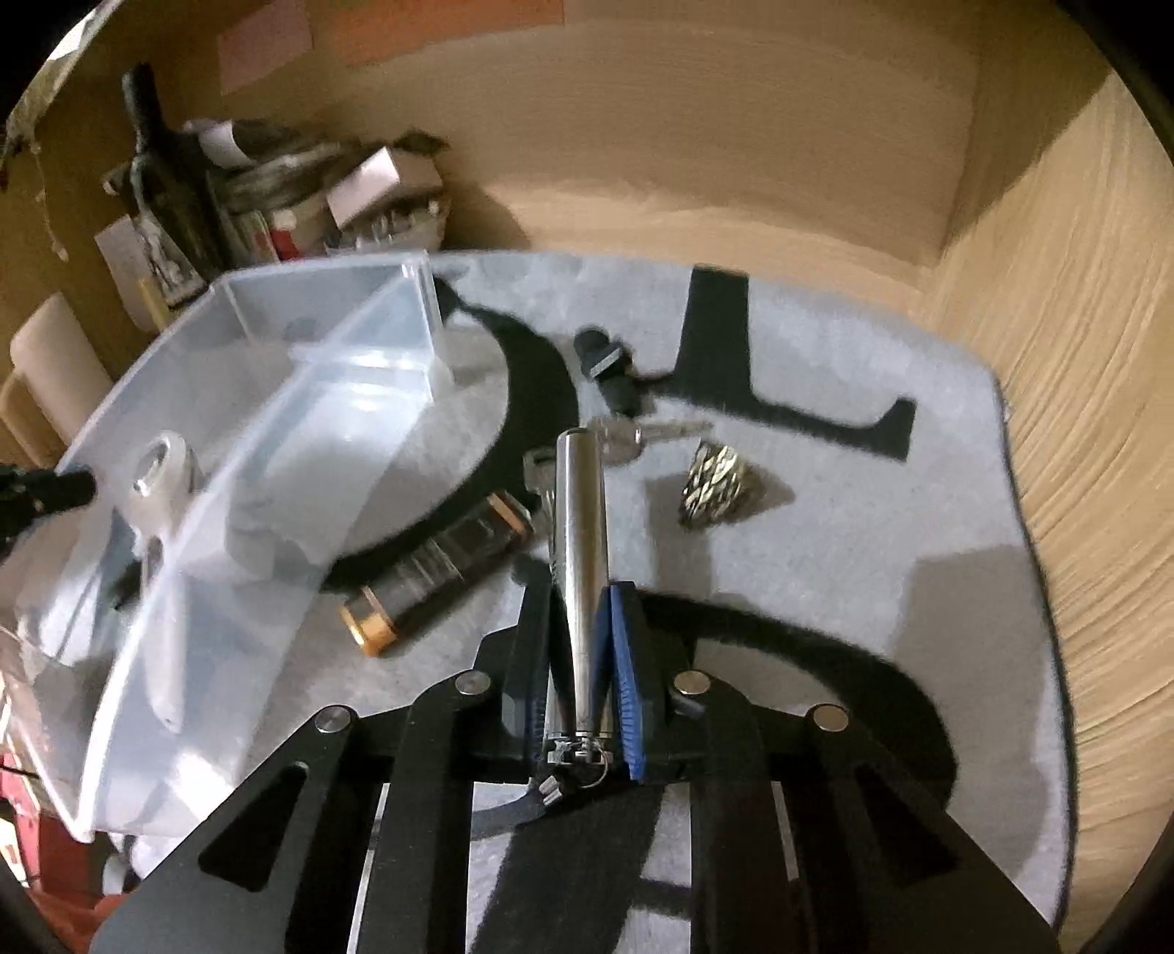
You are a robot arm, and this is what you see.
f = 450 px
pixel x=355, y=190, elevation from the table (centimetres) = 8
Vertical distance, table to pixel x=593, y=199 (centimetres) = 3
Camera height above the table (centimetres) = 15
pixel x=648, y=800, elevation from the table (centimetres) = 0
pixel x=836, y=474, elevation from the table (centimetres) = 0
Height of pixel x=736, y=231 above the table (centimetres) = 2
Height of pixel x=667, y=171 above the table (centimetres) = 6
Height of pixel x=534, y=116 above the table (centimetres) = 11
